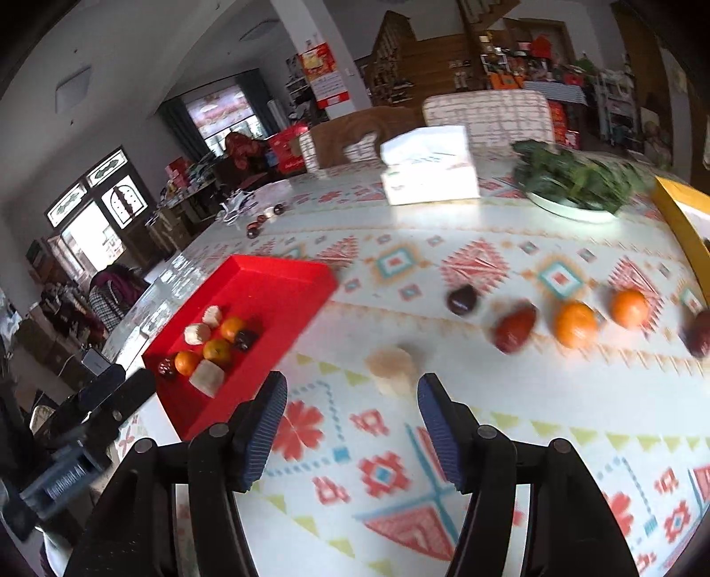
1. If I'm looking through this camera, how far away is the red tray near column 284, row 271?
Roughly 13.9 inches
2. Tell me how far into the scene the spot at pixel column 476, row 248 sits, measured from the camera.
Roughly 10.7 inches
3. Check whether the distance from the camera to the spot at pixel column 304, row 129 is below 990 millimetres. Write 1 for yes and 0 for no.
0
